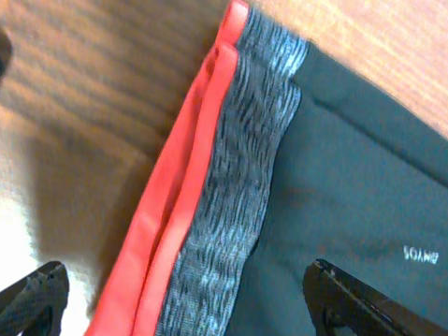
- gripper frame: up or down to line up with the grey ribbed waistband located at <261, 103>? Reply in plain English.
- For pointing at the grey ribbed waistband located at <261, 103>, the required vertical shift in the tool frame is up.
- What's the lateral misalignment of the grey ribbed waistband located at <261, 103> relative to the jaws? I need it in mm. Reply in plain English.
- The side-to-side move that centers the gripper on the grey ribbed waistband located at <261, 103> is 38 millimetres to the right.
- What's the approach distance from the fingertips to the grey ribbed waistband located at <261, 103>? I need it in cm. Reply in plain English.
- Projected onto the approach axis, the distance from the fingertips to the grey ribbed waistband located at <261, 103> comes to 8.4 centimetres.
